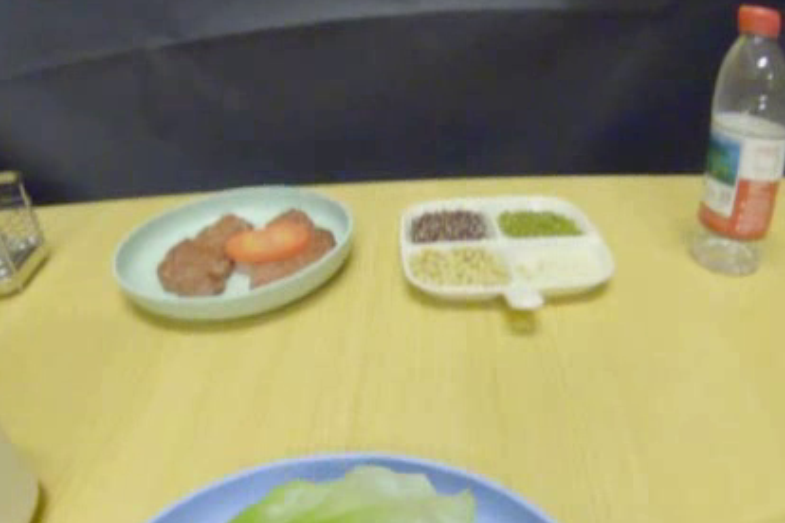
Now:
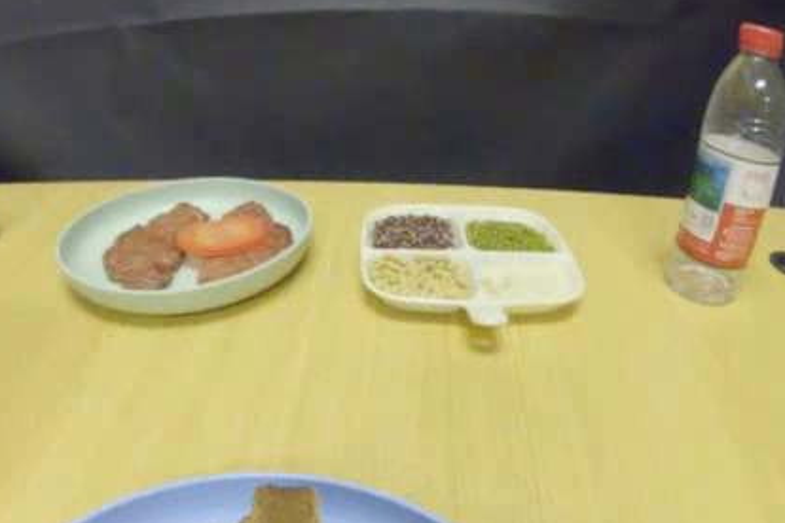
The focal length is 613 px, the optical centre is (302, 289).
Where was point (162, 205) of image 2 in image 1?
[208, 217]
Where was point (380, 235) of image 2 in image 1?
[417, 232]
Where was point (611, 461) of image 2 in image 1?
[650, 428]
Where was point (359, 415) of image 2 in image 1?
[415, 400]
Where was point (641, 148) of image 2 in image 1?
[657, 131]
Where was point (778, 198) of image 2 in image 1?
out of view
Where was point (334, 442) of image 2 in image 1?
[394, 426]
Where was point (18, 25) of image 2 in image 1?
[46, 52]
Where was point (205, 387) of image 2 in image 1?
[269, 384]
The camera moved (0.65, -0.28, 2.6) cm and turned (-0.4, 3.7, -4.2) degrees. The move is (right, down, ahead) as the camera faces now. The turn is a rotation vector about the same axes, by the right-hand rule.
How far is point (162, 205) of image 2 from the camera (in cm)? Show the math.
Match in image 1: (208, 217)
Lens distortion: too large to triangulate
Estimated depth ≈ 53.3 cm
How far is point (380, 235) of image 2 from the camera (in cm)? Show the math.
Match in image 1: (417, 232)
Lens distortion: too large to triangulate
Estimated depth ≈ 47.9 cm
